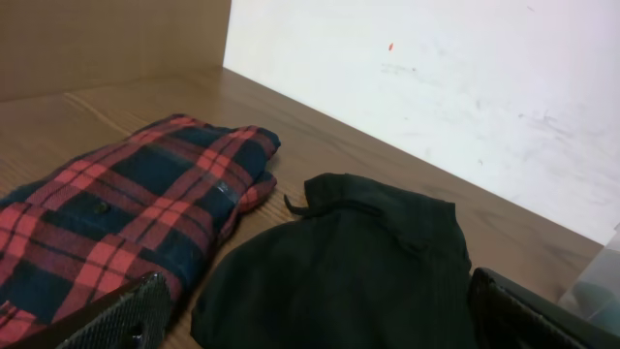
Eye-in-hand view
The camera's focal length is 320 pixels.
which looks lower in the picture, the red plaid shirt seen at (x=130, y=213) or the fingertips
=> The fingertips
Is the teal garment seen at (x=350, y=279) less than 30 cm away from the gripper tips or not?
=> Yes
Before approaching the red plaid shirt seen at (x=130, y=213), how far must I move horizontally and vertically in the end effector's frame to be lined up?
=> Left 13.8 cm / down 5.9 cm
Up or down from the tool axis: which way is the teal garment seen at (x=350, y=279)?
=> Down
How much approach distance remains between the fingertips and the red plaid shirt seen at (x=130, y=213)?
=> 13.0 cm
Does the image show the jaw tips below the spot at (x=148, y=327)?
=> No
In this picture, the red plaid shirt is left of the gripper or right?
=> Left
